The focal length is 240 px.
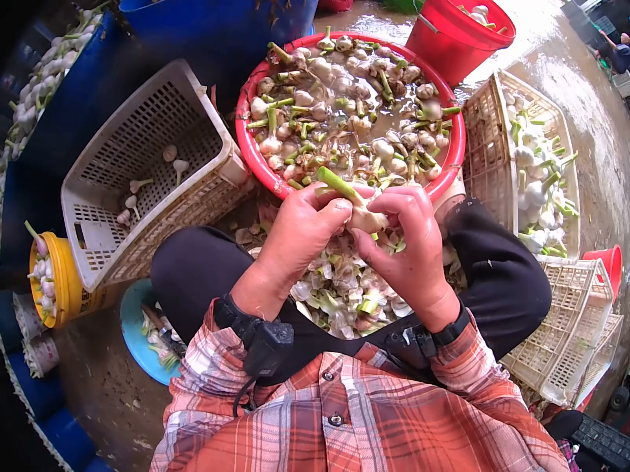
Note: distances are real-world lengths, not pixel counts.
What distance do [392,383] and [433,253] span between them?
0.494 feet

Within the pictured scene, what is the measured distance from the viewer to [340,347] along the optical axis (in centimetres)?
38.2

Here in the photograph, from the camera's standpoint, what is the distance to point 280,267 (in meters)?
0.23

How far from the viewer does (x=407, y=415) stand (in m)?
0.17

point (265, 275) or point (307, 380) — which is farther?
point (307, 380)

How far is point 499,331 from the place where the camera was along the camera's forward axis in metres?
0.27

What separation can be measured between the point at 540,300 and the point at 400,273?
26.4 cm

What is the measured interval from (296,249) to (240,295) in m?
0.07

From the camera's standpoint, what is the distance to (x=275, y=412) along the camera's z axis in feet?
0.61

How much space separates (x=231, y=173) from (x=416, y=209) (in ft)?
1.36

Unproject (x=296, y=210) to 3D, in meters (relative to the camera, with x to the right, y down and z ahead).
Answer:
(-0.018, -0.025, 0.241)

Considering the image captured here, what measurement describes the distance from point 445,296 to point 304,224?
17.6 centimetres

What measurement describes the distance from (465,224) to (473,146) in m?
0.30

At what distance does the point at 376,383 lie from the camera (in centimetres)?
23.4

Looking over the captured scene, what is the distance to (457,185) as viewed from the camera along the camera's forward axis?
581mm

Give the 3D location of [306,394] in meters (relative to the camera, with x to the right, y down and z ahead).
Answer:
(-0.014, 0.184, 0.239)

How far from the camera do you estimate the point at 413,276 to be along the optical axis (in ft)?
0.75

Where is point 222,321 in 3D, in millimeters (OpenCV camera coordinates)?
(-98, 88, 230)

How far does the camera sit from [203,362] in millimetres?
232
